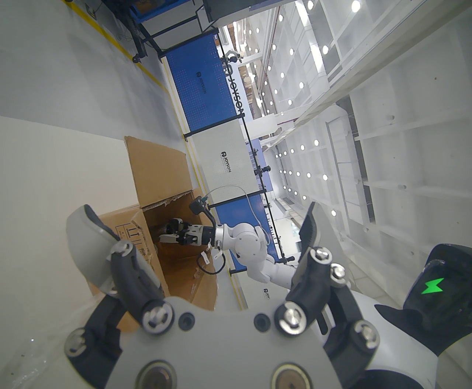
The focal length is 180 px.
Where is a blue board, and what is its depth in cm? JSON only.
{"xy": [195, 65], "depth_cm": 302.1}
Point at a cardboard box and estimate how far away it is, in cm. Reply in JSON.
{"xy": [159, 169], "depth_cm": 37.1}
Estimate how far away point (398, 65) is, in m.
3.166
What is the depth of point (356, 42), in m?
3.456
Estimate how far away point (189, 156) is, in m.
3.219
